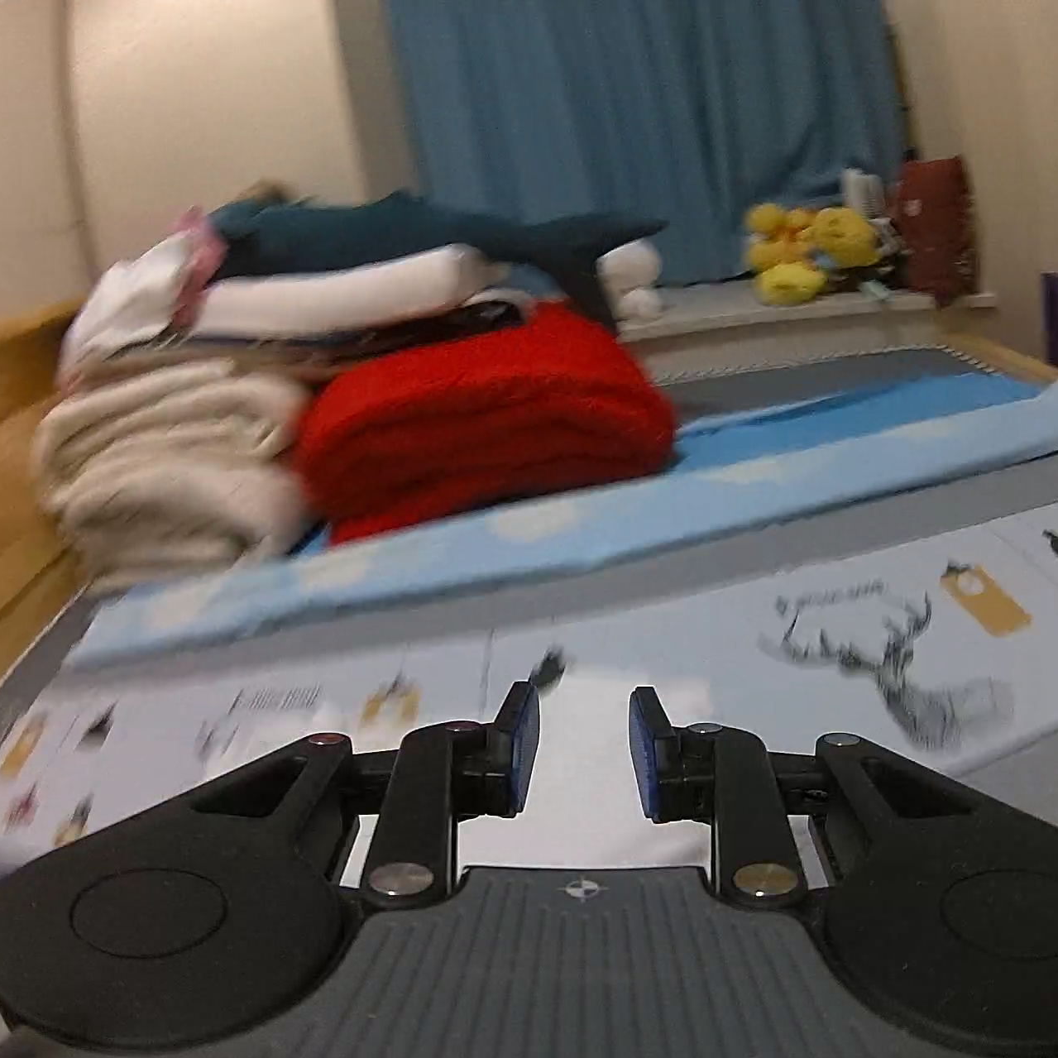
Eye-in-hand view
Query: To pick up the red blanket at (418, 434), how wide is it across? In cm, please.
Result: My estimate is 24.8 centimeters.
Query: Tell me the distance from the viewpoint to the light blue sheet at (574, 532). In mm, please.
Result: Its depth is about 791 millimeters.
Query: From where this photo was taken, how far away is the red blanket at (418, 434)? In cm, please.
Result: About 83.8 centimeters from the camera.
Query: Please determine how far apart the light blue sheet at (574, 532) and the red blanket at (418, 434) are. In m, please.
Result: I get 0.266 meters.
